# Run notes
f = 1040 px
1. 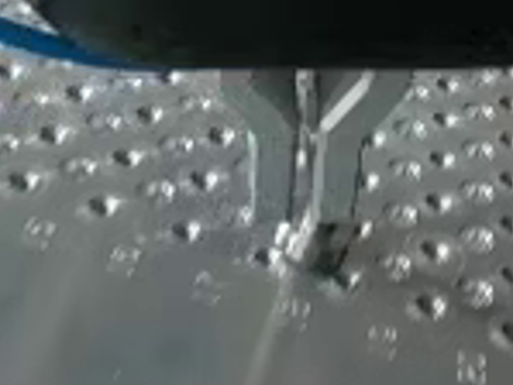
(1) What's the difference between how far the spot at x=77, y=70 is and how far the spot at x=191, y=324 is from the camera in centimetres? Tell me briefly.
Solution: About 6.4 centimetres further away.
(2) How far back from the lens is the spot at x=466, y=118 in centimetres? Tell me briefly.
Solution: The spot at x=466, y=118 sits about 31.3 centimetres away.
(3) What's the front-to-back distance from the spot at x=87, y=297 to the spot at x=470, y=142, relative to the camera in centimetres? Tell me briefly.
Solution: My estimate is 8.3 centimetres.
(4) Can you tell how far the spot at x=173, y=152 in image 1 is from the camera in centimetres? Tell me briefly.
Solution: I'd estimate 27.0 centimetres.
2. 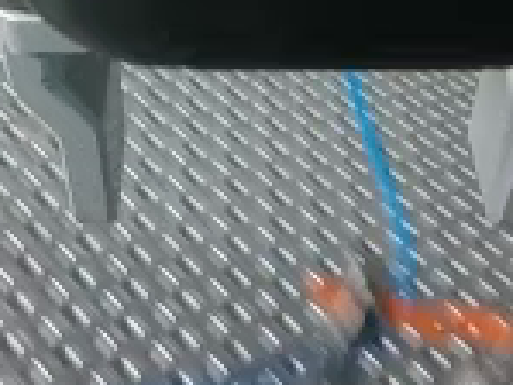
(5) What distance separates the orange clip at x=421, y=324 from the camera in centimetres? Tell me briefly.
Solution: I'd estimate 42.9 centimetres.
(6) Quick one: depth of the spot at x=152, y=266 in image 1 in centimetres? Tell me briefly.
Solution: Approximately 23.4 centimetres.
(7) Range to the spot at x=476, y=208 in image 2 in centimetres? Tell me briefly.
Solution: 51.1 centimetres from the camera.
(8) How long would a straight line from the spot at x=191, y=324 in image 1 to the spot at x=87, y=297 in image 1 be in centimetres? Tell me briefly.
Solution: It comes to 2.3 centimetres.
